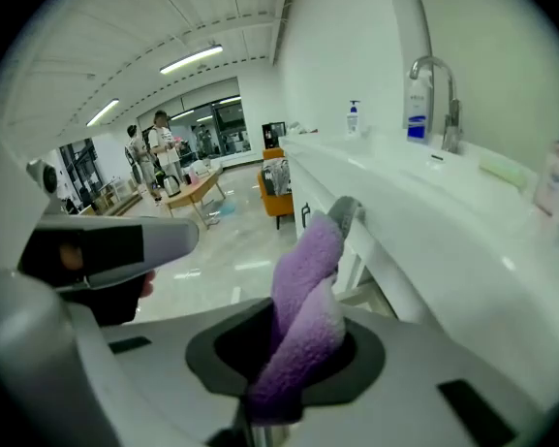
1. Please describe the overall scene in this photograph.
The scene is a bright indoor room with white walls, a glossy floor and long ceiling lights. A white counter with a faucet and bottles runs along the right side, while a fluffy cloth is held in the foreground. In the background, people stand near a wooden table, and an orange chair is placed close to the counter.
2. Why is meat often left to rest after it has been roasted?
Resting allows the meat to retain more of its juices when it is carved.
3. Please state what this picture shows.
The picture shows a gripper holding a fluffy cloth beside a white counter with a faucet, in a bright room with people in the background.
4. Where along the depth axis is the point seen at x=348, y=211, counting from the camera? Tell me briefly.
I'd say 10.1 cm.
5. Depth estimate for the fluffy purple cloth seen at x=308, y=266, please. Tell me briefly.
Depth: 8.9 cm.
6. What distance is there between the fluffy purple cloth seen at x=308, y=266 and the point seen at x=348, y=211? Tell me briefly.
Approximately 5.0 cm.
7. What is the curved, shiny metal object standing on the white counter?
A faucet.
